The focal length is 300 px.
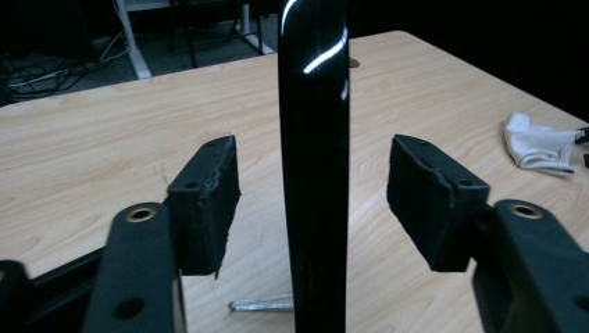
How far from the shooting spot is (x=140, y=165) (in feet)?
1.13

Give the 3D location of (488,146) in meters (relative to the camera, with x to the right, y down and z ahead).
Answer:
(0.284, -0.029, 0.434)

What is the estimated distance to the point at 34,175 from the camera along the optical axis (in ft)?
1.04

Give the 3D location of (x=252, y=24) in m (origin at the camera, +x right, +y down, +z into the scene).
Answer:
(-0.293, -1.015, 2.144)

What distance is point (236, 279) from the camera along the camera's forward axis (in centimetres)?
26.1

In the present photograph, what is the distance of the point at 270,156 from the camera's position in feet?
1.23

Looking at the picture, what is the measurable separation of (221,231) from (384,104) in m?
0.45

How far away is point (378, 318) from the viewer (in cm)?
24.9

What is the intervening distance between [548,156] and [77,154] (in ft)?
1.98

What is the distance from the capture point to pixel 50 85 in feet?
4.93

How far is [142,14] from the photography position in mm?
1822

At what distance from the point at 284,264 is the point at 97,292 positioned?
0.23 meters

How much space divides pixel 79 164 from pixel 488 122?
57.7 centimetres

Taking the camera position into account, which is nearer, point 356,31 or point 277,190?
point 277,190

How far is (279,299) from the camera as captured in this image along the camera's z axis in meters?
0.25

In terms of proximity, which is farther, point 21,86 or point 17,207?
point 21,86

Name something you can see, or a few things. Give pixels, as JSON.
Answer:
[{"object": "black plate", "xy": [311, 139]}]

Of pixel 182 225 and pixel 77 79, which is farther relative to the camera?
pixel 77 79
